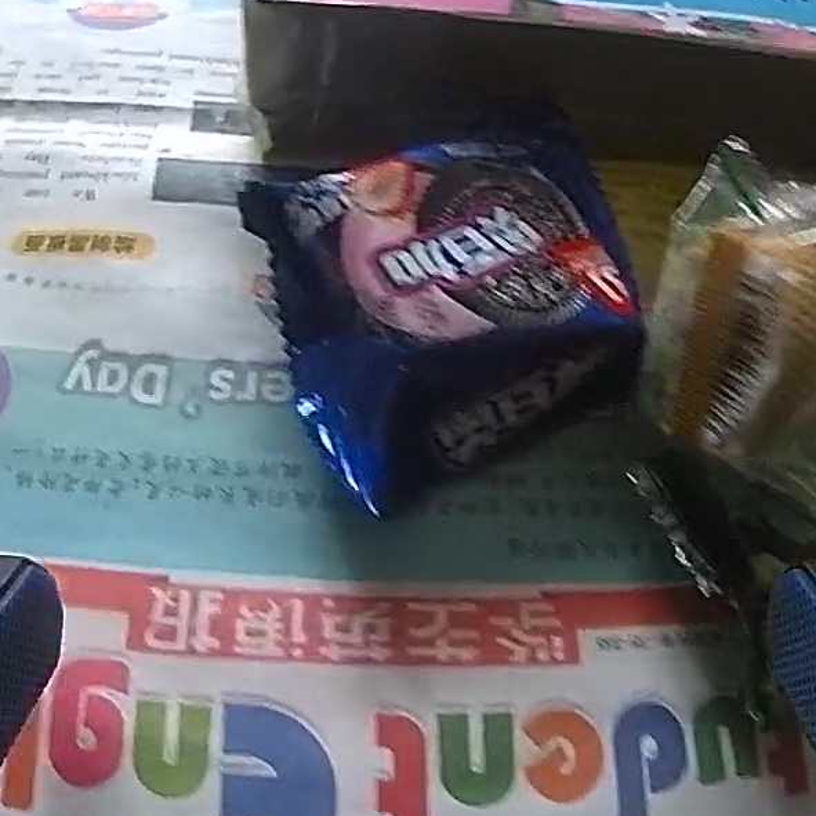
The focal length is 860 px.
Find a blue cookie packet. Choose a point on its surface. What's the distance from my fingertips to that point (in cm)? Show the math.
Where the fingertips would meet: at (423, 542), depth ≈ 13.1 cm
Blue cookie packet: at (453, 287), depth ≈ 13.6 cm
Forward = object depth - fingertip depth = 13.6 - 13.1 = 0.5 cm
Right of the fingertips ≈ 0.5 cm
Down from the fingertips ≈ -4.0 cm
Straight-line distance = sqrt(forward^2 + right^2 + down^2) = sqrt(0.5^2 + 0.5^2 + (-4.0)^2) = 4.1 cm
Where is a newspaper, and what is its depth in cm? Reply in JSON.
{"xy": [345, 786], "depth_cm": 11.4}
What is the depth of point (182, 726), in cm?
11.6
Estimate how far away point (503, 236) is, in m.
0.149
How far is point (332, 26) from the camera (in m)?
0.160
